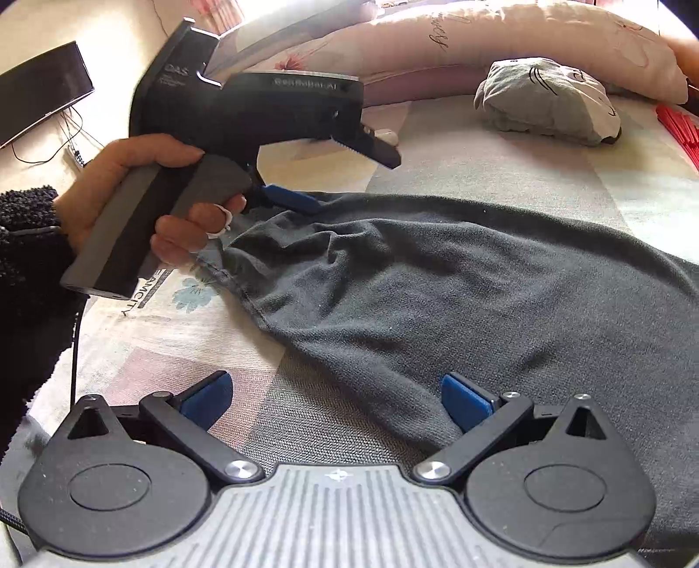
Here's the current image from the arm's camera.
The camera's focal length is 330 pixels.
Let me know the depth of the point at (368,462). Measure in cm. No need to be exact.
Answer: around 13 cm
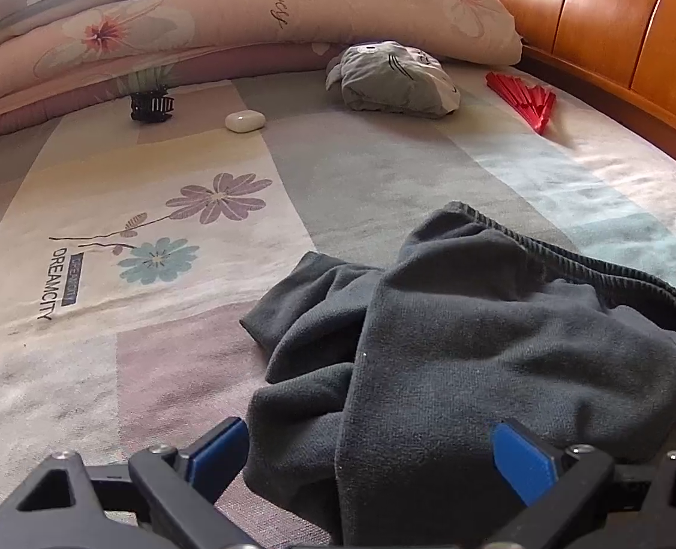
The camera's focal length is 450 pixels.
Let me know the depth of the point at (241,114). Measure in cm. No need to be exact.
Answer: around 59 cm
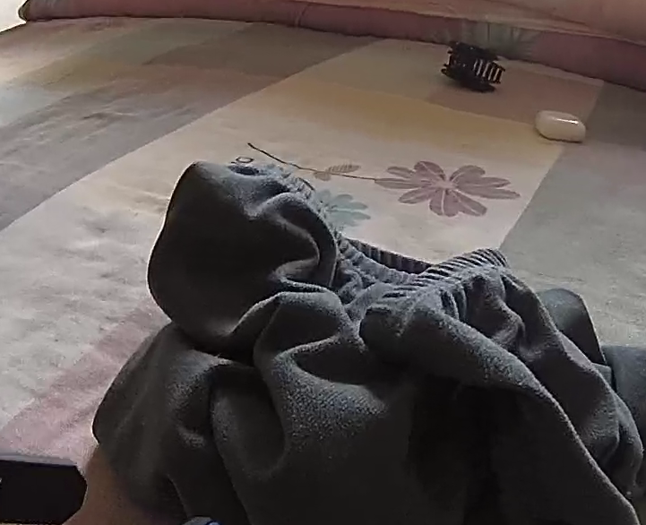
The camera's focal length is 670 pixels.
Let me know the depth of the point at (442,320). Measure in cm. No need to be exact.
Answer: around 21 cm
